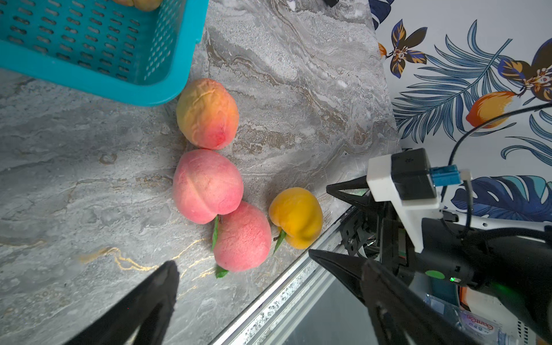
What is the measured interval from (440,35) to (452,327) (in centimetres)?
64.8

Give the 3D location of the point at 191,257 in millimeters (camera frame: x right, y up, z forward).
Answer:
(-102, -111, 244)

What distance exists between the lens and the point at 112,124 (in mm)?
205

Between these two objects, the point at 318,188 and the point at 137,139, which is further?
the point at 318,188

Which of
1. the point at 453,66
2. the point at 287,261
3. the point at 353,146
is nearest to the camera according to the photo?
the point at 287,261

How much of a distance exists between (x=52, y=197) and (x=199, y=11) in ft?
0.683

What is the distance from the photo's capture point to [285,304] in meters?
0.319

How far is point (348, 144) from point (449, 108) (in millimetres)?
323

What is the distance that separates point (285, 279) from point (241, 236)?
0.531 feet

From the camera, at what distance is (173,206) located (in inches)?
9.26

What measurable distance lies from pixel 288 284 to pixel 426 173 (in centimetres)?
26.5

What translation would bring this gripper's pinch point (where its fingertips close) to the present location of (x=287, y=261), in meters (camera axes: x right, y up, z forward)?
(0.026, -0.105, 0.231)

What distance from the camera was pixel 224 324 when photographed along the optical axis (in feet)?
0.872

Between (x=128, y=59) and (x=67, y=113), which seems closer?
(x=67, y=113)

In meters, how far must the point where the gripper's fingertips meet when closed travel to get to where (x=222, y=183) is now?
0.112

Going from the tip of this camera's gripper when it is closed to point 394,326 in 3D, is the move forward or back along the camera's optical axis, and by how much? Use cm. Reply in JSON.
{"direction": "back", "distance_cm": 1.7}

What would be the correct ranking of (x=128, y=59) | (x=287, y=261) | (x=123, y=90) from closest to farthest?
(x=123, y=90) → (x=128, y=59) → (x=287, y=261)

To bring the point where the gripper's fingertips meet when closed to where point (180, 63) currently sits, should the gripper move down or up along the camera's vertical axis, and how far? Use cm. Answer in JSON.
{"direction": "up", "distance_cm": 12.2}

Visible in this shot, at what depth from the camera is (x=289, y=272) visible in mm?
327

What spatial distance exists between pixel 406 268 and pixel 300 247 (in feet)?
0.404

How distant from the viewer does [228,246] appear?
21.3cm

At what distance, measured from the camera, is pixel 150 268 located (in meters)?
0.221

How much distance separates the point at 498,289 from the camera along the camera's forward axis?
18.3cm

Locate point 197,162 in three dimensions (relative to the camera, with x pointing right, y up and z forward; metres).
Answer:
(-0.073, 0.001, 0.191)

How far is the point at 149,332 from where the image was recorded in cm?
7.8

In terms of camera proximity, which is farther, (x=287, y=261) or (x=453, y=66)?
(x=453, y=66)

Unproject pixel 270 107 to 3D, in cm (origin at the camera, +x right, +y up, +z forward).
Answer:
(-0.1, 8.6, 31.8)
